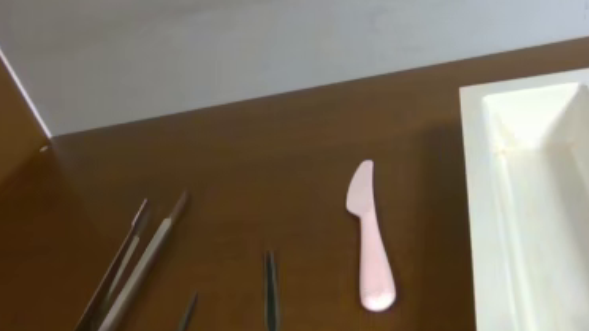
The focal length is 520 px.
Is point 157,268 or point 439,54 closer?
point 157,268

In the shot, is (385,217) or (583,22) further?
(583,22)

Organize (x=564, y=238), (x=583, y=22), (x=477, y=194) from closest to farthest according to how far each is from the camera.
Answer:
(x=477, y=194) < (x=564, y=238) < (x=583, y=22)

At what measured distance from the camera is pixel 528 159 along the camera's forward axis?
0.378 meters

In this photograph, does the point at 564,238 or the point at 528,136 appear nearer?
the point at 564,238

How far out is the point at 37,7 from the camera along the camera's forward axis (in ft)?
2.127

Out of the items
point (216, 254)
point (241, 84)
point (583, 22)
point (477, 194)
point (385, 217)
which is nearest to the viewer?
point (477, 194)

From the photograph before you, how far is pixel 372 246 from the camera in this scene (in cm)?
34.6

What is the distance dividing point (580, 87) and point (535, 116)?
0.036 metres

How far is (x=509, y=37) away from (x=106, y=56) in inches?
18.65

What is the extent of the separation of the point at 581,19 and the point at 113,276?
1.662ft

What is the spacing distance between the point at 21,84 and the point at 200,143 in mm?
301

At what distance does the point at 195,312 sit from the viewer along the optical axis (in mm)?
351

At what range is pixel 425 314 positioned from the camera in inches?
11.37

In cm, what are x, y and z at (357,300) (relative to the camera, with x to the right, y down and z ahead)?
(3.9, 8.4, 31.5)

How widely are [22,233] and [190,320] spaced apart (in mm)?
268

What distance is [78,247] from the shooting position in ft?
1.542

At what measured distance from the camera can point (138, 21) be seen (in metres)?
0.626

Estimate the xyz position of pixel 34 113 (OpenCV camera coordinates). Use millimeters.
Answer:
(-350, -69, 730)

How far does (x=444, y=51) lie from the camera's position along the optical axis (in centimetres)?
56.0

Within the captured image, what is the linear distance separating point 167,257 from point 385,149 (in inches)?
8.07

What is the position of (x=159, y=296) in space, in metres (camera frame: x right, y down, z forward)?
(-0.098, 0.096, 0.378)

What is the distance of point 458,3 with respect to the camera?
1.737ft
